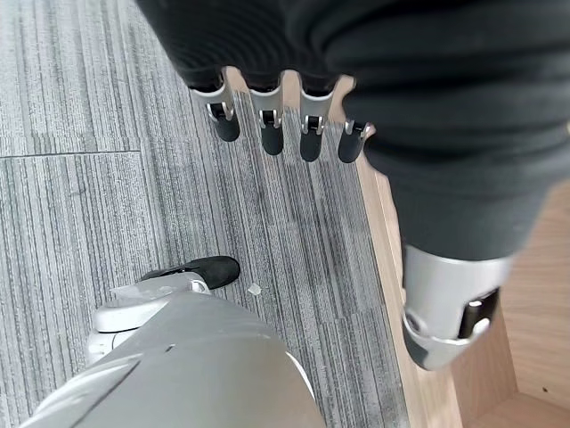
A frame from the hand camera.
Operator: Distance of point (333, 152) from the lens? Measure in cm.
Robot: 72.4
Operator: need distance point (326, 399) to point (230, 306)
Measure in cm.
Robot: 57.2
Operator: which is nearer, point (230, 306) or point (326, 399)
Robot: point (230, 306)
Operator: I need to know which of point (129, 119) and point (419, 267) is farther from the camera.
Robot: point (129, 119)
Operator: How far is point (155, 129) from where the picture was taken? Measure in cm.
Robot: 56.6
Operator: Point (120, 61) is how far from point (129, 119)? Measure in cm.
Robot: 11.9
Operator: Estimate the distance from the camera to point (120, 61). Measure in cm.
Robot: 55.7
